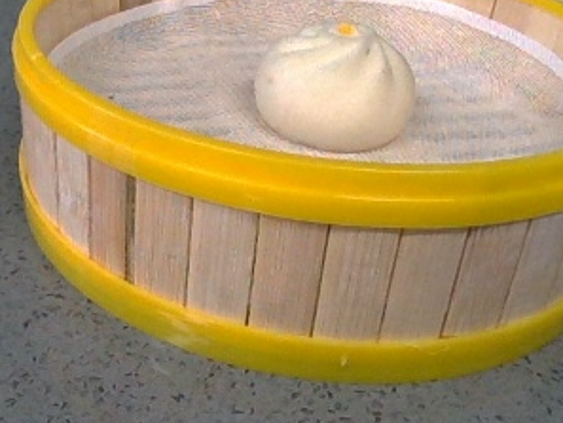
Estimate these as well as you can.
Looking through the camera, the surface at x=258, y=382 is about 8.3 inches away.
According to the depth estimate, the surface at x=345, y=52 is 10.3 inches from the camera.
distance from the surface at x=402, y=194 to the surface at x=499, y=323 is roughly 2.3 inches
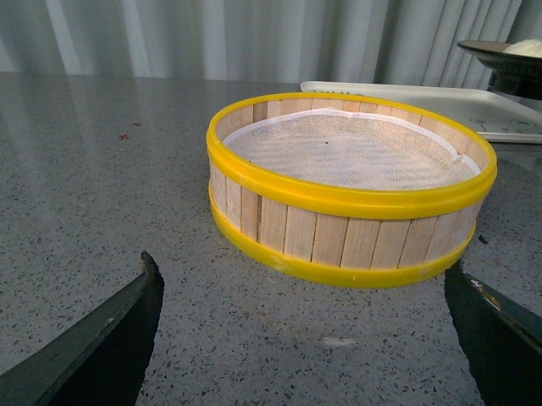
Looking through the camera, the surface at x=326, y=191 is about 7.2 inches away.
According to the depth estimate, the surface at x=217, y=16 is 25.2 inches from the camera.
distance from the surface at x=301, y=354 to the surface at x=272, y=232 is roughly 2.9 inches
